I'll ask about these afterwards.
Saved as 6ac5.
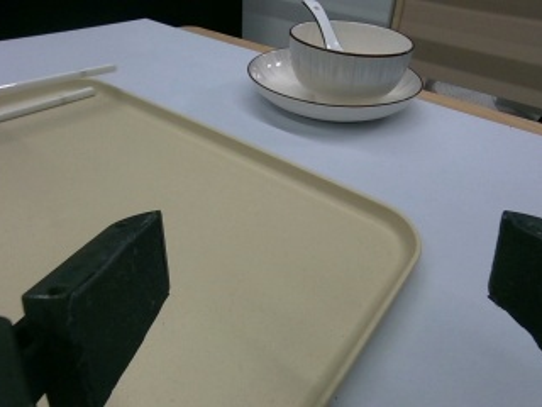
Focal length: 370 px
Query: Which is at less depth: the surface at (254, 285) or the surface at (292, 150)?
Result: the surface at (254, 285)
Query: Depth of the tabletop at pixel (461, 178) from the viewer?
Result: approx. 10.9 inches
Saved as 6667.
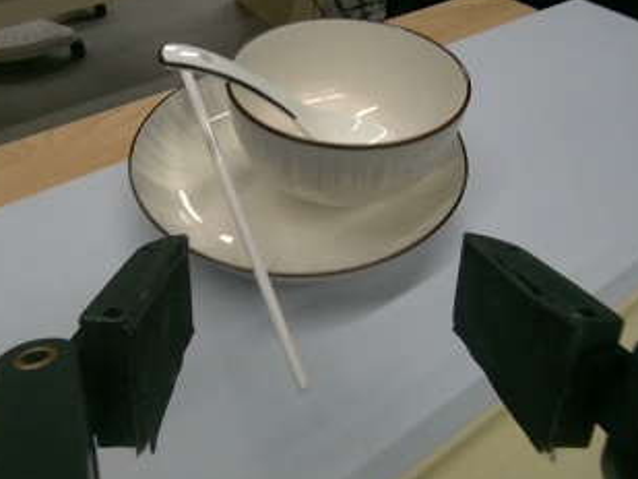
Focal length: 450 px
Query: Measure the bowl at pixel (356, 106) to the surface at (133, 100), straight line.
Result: approx. 51.8 inches
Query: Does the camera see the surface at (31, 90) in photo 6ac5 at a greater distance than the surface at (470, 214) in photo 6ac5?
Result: yes
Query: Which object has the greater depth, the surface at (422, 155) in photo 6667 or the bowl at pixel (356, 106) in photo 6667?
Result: the bowl at pixel (356, 106) in photo 6667
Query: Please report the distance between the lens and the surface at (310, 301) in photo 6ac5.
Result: approx. 7.3 inches
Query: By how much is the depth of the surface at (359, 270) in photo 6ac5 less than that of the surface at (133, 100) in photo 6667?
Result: 45.8 inches
